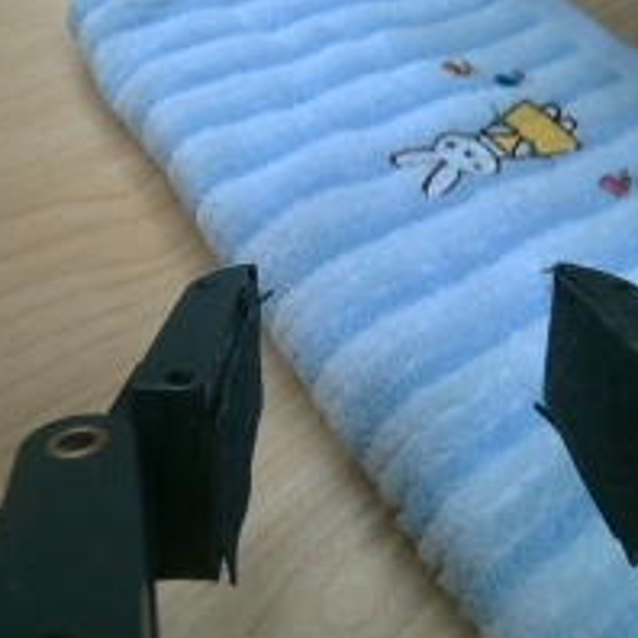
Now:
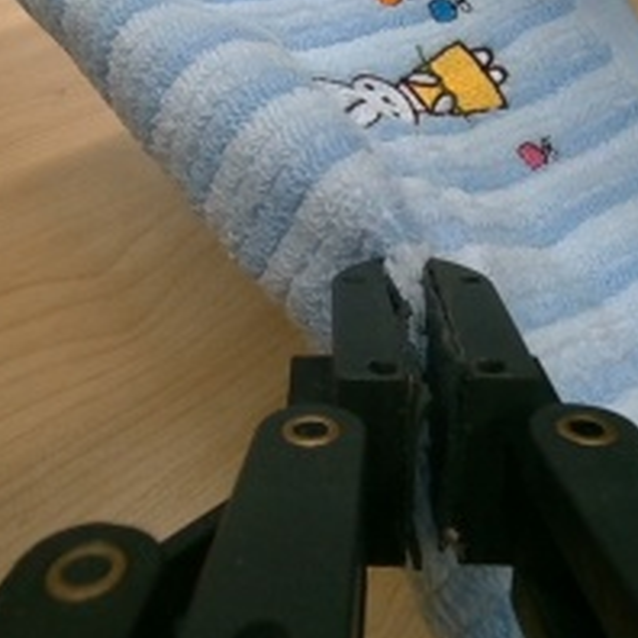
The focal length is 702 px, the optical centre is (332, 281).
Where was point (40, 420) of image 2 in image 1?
[55, 355]
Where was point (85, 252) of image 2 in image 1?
[113, 171]
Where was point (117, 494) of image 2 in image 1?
hidden
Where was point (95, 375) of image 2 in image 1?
[121, 306]
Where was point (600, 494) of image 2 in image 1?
on the gripper
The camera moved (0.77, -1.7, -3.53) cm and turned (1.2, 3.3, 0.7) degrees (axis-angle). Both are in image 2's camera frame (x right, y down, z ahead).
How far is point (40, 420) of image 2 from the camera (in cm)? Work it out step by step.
In image 1: (55, 355)
Lens distortion: small
Without the rotation = (55, 355) rotated by (-1.2, -3.3, -0.7) degrees = (7, 376)
Disparity in y = 376 - 420 = -44 px
Pixels from centre = 376 - 281 = 95 px
Depth = (focal length × move down - pixels from centre × move ahead) / disparity = (702 × (-1.7) - 95 × (-3.53)) / (-44) = (-1193.4 - (-335.35)) / (-44) = -858.05 / (-44) = 19.5 cm
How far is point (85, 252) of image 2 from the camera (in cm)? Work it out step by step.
In image 1: (113, 171)
Lens distortion: small
Without the rotation = (113, 171) rotated by (-1.2, -3.3, -0.7) degrees = (67, 187)
Disparity in y = 187 - 252 = -65 px
Pixels from centre = 187 - 281 = -94 px
Depth = (focal length × move down - pixels from centre × move ahead) / disparity = (702 × (-1.7) - (-94) × (-3.53)) / (-65) = (-1193.4 - 331.82) / (-65) = -1525.22 / (-65) = 23.5 cm
